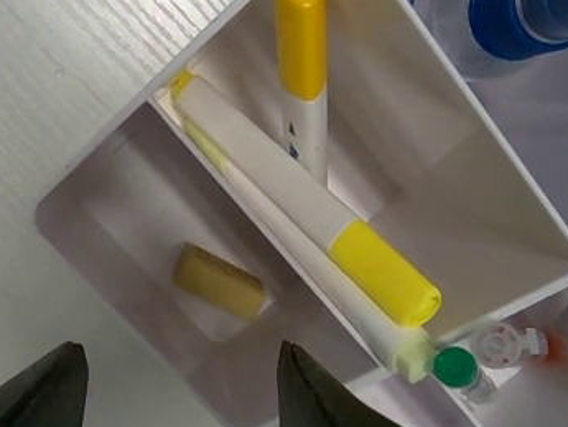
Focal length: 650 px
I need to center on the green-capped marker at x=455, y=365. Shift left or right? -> Right.
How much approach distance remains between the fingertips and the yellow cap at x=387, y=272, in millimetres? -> 23 millimetres.
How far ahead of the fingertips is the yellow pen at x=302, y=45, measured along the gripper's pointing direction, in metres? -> 0.06 metres.
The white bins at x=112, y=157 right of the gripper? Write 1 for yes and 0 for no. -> 0
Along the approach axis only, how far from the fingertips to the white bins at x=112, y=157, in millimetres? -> 104 millimetres.
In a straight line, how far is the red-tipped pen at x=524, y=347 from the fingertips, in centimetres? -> 17 centimetres.
